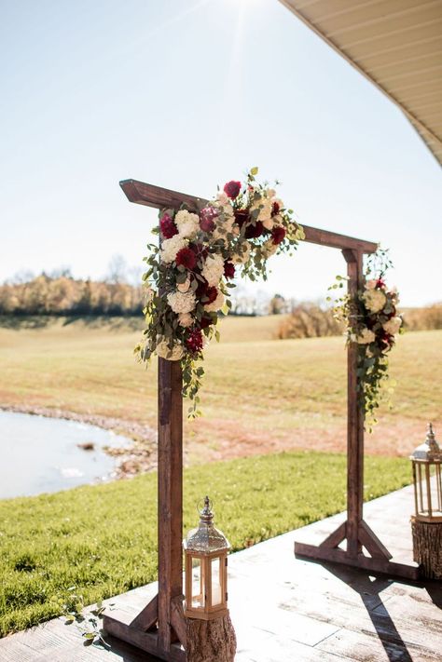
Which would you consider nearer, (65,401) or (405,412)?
(405,412)

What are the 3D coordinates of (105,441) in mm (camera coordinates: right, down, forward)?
(-2212, 2131, 12312)

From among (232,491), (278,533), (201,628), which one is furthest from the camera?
(232,491)

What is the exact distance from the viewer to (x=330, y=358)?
19.3 meters

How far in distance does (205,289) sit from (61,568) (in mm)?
2387

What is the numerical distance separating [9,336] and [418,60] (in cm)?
2829

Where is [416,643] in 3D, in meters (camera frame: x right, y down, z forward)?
(0.92, 1.48, 3.02)

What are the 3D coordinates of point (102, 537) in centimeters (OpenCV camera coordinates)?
(-91, 159, 492)

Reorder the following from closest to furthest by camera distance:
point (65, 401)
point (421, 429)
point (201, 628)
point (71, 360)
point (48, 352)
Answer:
1. point (201, 628)
2. point (421, 429)
3. point (65, 401)
4. point (71, 360)
5. point (48, 352)

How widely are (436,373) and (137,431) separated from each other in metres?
8.12

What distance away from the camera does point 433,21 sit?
3.01 m

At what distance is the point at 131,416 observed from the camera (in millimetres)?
15359

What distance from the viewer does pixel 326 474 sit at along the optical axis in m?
7.55

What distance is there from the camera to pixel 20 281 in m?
29.6

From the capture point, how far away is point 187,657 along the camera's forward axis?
2.55 m

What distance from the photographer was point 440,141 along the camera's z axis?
4.59 meters

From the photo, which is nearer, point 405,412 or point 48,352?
point 405,412

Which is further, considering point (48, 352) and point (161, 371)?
point (48, 352)

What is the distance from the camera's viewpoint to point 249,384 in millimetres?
17938

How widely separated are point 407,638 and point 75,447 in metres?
9.36

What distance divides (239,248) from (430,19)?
141cm

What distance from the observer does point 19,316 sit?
30062mm

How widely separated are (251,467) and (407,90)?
5.44m
